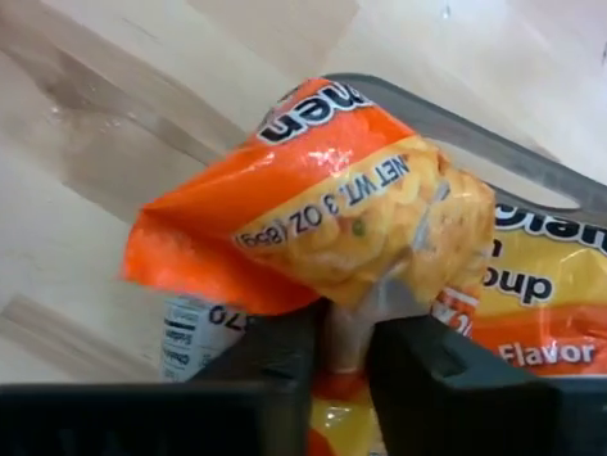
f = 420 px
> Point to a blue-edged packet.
Can't see any blue-edged packet.
> How do the surface at 566,359 and the surface at 329,272 compare, which is closer to the camera?
surface at 329,272
> Work out which of the orange-edged Maruchan packet at 334,216 and the surface at 494,165 is closer to the camera.
orange-edged Maruchan packet at 334,216
